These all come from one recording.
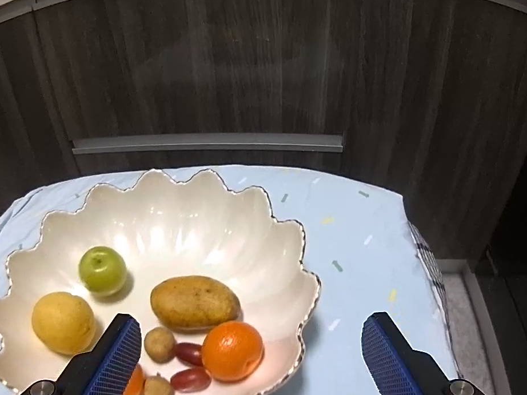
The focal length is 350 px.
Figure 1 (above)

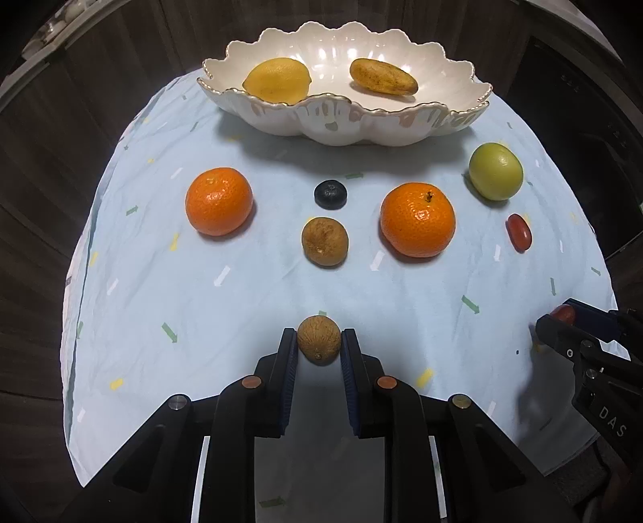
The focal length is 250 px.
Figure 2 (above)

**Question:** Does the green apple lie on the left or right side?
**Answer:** Right

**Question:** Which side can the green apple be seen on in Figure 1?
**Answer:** Left

